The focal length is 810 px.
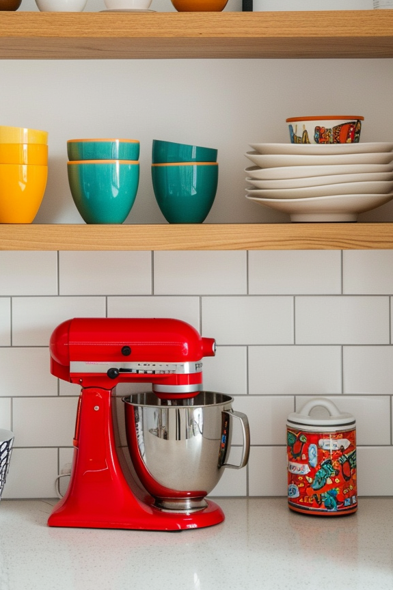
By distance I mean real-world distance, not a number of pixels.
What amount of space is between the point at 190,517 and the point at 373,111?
0.89 meters

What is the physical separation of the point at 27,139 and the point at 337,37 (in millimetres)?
578

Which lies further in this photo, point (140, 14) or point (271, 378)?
point (271, 378)

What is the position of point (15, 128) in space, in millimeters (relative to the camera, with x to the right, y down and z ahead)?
(-322, -296, 1419)

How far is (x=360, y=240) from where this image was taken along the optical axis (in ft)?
4.69

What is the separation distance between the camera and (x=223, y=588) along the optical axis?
1.28 meters

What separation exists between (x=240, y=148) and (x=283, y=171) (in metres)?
0.25

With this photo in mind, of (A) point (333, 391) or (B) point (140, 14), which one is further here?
(A) point (333, 391)

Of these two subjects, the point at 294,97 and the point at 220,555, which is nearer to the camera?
the point at 220,555

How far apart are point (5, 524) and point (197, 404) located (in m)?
0.44

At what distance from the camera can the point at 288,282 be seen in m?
1.70

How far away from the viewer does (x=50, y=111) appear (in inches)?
65.3

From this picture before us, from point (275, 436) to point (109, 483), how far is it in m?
0.38

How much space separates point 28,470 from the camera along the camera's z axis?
5.58 feet

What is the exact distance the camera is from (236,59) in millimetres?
1657

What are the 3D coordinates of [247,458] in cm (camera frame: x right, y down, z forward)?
(10, 31, 158)

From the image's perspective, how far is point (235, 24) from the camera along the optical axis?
140cm

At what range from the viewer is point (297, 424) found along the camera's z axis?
62.9 inches

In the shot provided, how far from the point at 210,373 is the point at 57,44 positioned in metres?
0.73

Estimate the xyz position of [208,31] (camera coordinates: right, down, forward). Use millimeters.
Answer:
(20, -461, 1404)

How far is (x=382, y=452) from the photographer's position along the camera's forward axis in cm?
173
